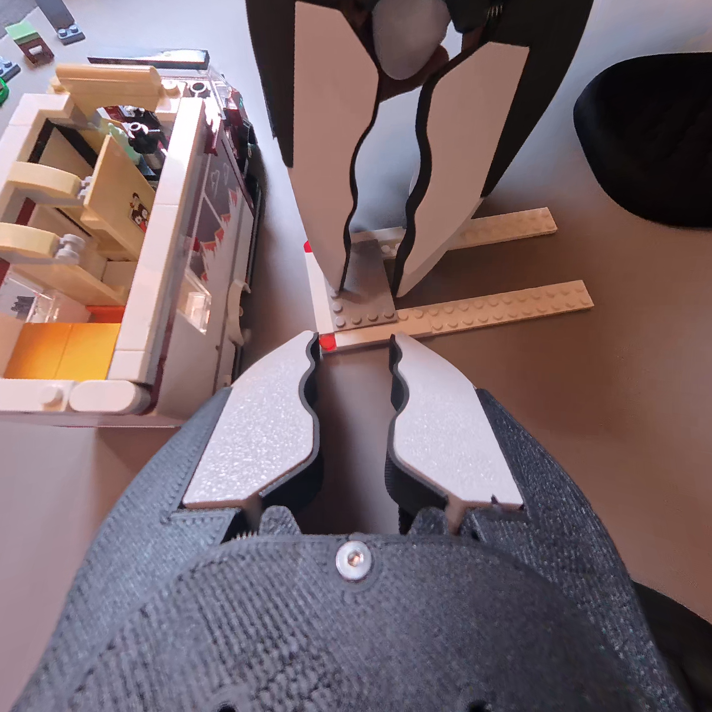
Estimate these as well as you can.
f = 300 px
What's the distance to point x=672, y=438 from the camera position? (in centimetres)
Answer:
~14.0 centimetres
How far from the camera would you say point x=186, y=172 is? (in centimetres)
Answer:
~9.8 centimetres
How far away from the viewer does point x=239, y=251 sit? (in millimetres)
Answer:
~144 millimetres
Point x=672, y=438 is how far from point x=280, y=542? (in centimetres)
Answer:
~18.4 centimetres
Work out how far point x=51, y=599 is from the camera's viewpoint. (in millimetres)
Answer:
~117 millimetres
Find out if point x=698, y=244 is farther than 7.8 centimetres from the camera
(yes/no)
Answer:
yes
